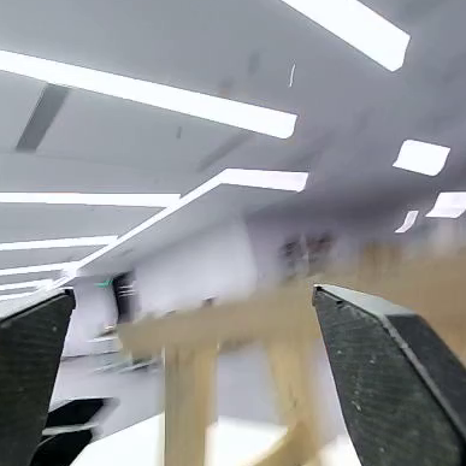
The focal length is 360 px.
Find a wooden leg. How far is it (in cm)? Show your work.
Pixel: (190, 442)
Opposite edges: (165, 448), (205, 448)
Size in pixels = 205 - 165 = 40 px
True size ≈ 2.3 cm
Distance = focal length · true size / size in pixels = 360 · 2.3 / 40 = 20.7 cm
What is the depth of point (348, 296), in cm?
8.4
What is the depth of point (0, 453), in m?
0.070
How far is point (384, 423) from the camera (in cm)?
6.7
